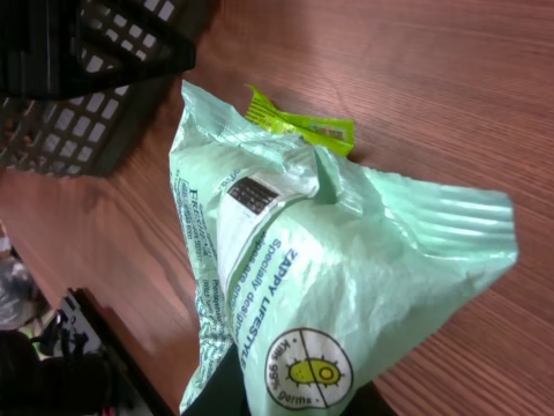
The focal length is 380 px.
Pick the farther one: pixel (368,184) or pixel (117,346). pixel (117,346)
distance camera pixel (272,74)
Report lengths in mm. 429
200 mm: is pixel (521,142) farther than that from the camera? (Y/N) Y
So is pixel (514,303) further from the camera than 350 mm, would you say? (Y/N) N
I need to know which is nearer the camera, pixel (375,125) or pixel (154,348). pixel (375,125)
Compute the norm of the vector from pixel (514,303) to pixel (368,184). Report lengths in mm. 236
